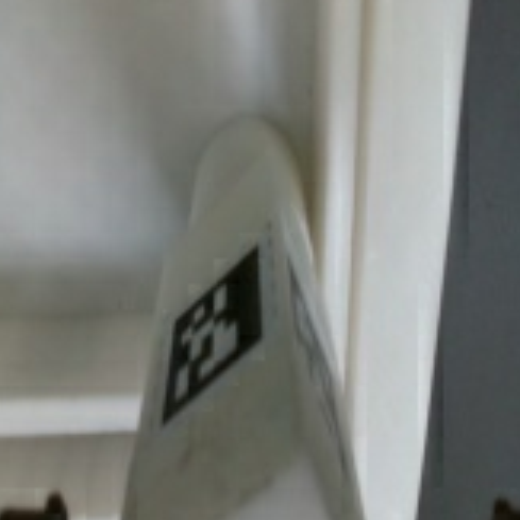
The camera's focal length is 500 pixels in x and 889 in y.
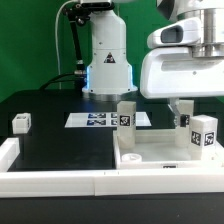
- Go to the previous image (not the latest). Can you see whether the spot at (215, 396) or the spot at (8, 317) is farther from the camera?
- The spot at (8, 317) is further.
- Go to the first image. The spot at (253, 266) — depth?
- Roughly 96 mm.
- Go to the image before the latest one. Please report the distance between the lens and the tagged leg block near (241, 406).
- Approximately 74 mm.
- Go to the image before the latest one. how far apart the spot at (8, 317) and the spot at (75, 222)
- Around 30 mm.
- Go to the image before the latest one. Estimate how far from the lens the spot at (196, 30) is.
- 136 mm.
